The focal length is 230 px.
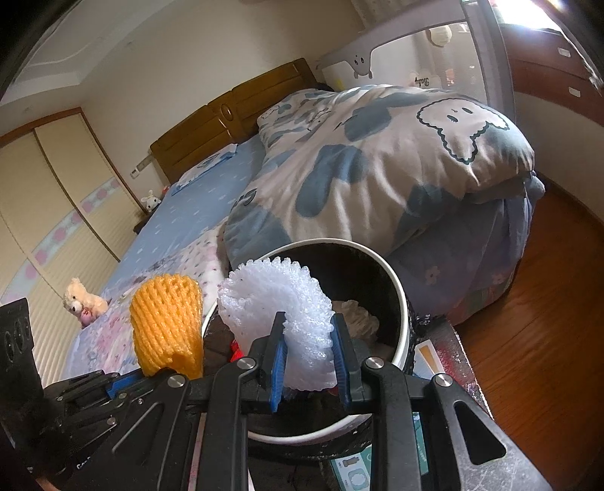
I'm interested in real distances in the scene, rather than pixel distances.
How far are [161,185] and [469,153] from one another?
274.8cm

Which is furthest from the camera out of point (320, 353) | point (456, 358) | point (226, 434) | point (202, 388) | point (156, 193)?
point (156, 193)

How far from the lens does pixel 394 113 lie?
336 mm

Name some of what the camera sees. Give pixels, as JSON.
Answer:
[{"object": "white foam fruit net", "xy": [307, 334]}]

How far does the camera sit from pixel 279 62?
161.0 cm

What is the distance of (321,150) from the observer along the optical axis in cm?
38.2

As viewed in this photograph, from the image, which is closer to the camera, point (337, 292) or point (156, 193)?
point (337, 292)

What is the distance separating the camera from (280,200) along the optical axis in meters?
0.36

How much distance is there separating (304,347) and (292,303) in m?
0.02

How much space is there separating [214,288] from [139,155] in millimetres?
2597

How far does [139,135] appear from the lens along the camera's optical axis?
1.75 m

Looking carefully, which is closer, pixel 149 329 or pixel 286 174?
pixel 149 329

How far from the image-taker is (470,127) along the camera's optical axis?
25.0 cm

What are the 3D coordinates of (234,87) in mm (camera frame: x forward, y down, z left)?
(1680, -1627, 682)

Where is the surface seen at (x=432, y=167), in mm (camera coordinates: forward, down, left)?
(260, -122, -167)

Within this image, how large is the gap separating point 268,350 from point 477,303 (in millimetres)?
645

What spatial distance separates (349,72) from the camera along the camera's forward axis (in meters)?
1.11

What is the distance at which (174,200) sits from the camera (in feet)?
5.04
